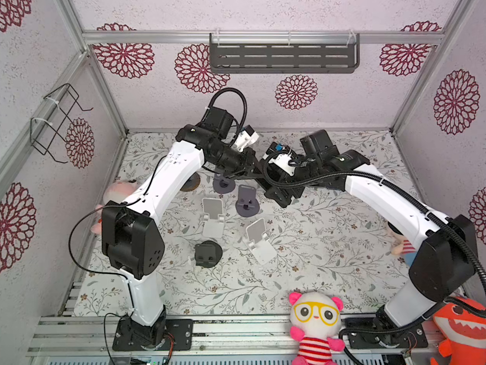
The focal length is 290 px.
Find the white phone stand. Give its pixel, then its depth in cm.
(260, 243), 90.1 cm
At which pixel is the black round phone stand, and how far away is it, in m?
(209, 255), 0.848 m
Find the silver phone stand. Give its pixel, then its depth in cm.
(213, 209), 91.4 cm
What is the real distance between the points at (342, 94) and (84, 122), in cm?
97.5
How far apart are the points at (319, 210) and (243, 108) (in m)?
0.468
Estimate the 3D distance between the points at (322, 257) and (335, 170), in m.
0.406
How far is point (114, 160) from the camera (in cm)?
120.2
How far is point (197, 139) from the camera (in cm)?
60.0
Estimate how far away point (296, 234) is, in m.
0.940
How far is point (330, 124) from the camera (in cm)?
127.2
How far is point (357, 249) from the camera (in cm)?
91.0
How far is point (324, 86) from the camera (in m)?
1.131
